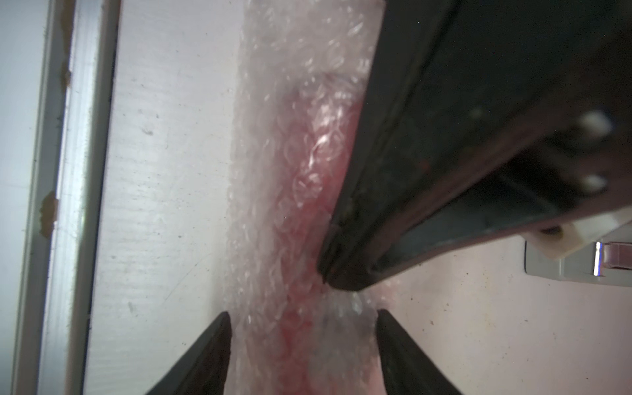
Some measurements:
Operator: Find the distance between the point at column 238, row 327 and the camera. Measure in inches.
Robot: about 4.8 in
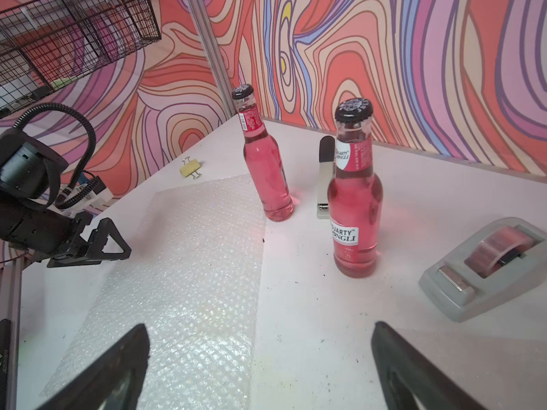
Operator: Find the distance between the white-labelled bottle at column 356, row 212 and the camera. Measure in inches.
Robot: about 9.2 in
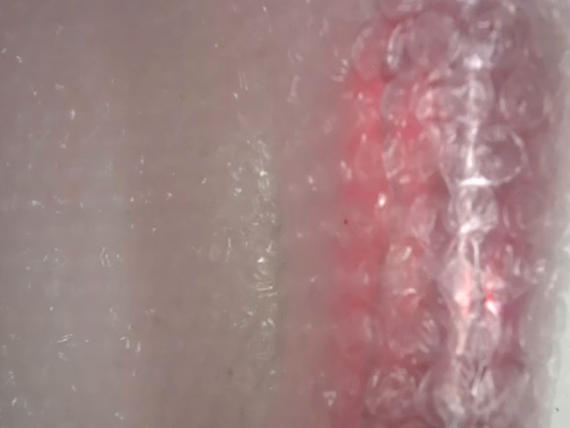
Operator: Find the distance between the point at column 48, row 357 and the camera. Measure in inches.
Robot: about 6.8 in
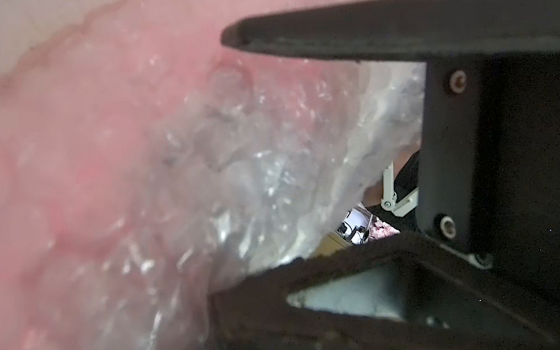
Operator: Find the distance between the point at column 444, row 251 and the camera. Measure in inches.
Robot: about 4.5 in
